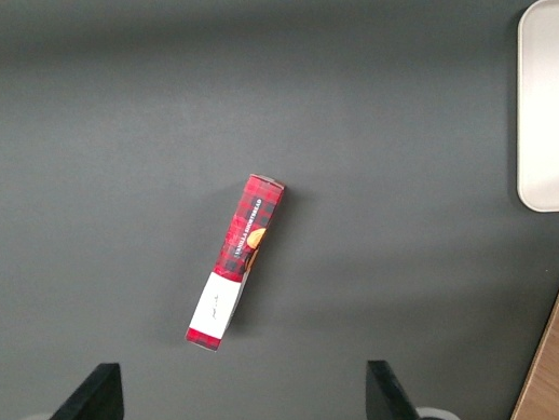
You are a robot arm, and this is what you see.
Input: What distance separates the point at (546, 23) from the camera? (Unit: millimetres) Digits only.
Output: 534
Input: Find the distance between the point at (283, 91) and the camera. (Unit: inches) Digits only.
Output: 21.5
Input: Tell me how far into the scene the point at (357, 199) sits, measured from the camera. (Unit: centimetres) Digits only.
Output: 55.5
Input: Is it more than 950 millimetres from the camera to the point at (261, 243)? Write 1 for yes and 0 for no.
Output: 0
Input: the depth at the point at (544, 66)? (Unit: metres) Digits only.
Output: 0.539
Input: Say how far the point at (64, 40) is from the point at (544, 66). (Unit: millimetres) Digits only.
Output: 613
